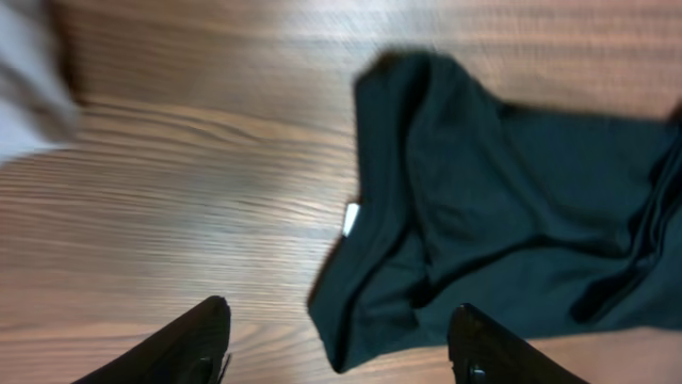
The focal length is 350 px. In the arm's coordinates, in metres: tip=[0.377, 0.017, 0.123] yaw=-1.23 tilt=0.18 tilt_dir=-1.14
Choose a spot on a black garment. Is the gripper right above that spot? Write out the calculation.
Black garment: at (519, 220)
Going straight down, the gripper lands at: (303, 157)
Error right in the image ≈ 0.154 m
Error up in the image ≈ -0.051 m
Image right, in the arm's axes = (cos(yaw), sin(yaw)) = (cos(-1.23), sin(-1.23)) = (0.334, -0.942)
Image up, in the arm's axes = (-sin(yaw), cos(yaw)) = (0.942, 0.334)
Move = error right × image right + error up × image up = 0.154 × (0.334, -0.942) + (-0.051) × (0.942, 0.334) = (0.003, -0.162) m
Target = tip + move = (0.377, 0.017) + (0.003, -0.162) = (0.380, -0.145) m
Length of the move = √(0.003² + (-0.162)²) = 0.162 m
Lined up (within 0.02 m)? 0.162 ≥ 0.02, so no
